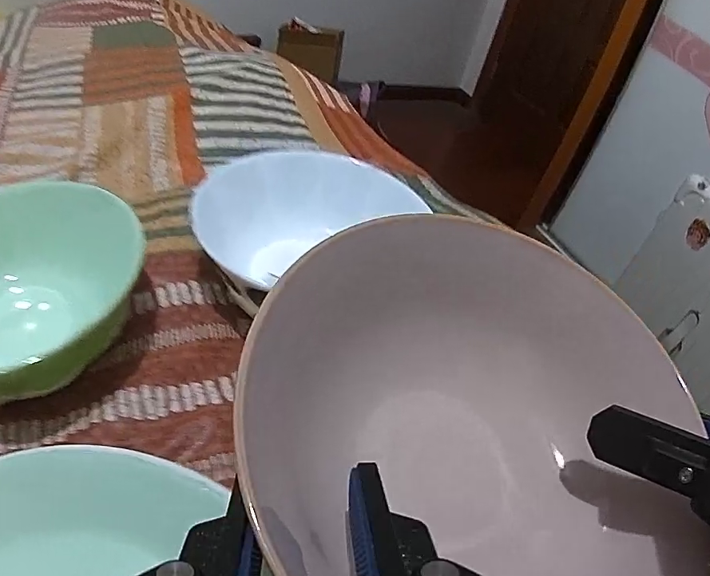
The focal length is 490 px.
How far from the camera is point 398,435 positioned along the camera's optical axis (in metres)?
0.157

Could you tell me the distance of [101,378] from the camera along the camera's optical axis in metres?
0.206

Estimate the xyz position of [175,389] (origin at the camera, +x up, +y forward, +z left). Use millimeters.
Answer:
(-45, 209, 81)

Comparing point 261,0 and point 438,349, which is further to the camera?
point 261,0

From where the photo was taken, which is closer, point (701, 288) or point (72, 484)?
point (72, 484)

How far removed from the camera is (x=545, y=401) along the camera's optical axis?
0.173m

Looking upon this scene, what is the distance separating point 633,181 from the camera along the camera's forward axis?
1148 millimetres

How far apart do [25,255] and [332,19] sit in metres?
1.805

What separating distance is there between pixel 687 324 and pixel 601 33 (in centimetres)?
143.9

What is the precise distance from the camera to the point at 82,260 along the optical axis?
0.787ft

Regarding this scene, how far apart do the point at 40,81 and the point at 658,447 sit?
1.988ft

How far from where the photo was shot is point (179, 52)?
52.6cm

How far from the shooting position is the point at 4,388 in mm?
161

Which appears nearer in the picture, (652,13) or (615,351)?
(615,351)

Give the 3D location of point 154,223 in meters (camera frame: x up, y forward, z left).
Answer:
(0.045, 0.301, 0.130)

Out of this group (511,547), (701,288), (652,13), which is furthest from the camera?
(652,13)

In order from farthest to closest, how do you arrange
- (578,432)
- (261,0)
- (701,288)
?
(261,0) > (701,288) > (578,432)

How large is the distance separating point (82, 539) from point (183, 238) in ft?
0.645

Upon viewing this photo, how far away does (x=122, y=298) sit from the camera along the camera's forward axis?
0.193 meters

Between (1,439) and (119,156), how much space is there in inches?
11.42

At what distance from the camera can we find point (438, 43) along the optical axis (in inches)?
81.65

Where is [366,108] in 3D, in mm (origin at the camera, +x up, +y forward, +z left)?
(593, 1539, -44)

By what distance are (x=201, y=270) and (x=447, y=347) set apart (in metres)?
0.166
